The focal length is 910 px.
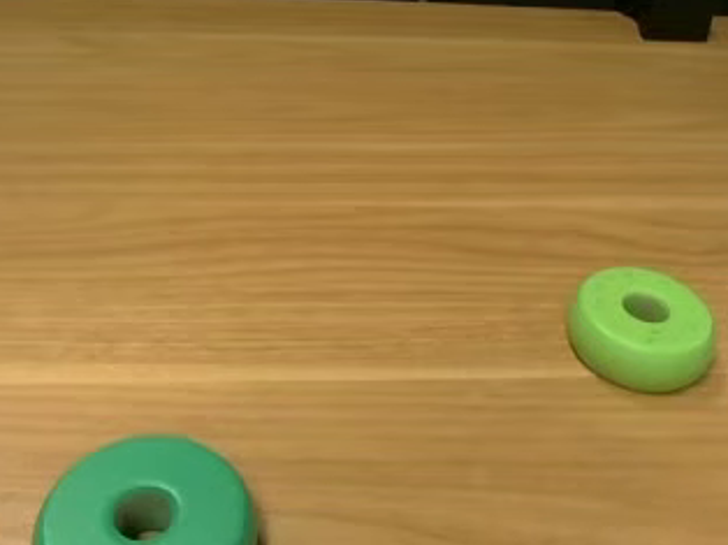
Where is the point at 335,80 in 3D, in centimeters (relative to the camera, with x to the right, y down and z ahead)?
(-1.6, -10.7, 49.7)

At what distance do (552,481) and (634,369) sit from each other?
5.3 cm

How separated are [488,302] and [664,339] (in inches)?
2.71

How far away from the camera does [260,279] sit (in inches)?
14.03

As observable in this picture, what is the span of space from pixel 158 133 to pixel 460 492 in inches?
9.55

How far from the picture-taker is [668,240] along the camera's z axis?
40.0 cm

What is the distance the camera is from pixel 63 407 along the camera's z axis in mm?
296

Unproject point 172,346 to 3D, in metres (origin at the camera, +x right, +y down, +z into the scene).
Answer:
(-0.067, 0.026, 0.323)

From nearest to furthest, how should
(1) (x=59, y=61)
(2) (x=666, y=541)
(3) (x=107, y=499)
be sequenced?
(3) (x=107, y=499)
(2) (x=666, y=541)
(1) (x=59, y=61)

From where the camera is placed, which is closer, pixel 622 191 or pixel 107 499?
pixel 107 499

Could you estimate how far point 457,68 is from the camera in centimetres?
52.5

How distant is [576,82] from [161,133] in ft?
0.789

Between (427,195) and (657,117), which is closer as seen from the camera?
(427,195)

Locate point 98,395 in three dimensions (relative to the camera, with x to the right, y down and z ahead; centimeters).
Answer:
(-8.7, 4.0, 30.1)

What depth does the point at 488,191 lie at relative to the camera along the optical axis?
419 millimetres

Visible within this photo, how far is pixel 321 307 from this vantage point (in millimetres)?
345

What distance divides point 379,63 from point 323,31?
5.3 centimetres

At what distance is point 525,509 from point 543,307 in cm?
9.8

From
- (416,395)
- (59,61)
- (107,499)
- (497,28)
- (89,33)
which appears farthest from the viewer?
(497,28)

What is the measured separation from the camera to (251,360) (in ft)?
1.052

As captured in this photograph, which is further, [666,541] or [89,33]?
[89,33]

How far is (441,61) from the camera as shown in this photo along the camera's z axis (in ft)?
1.734

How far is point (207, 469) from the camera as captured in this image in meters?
0.256
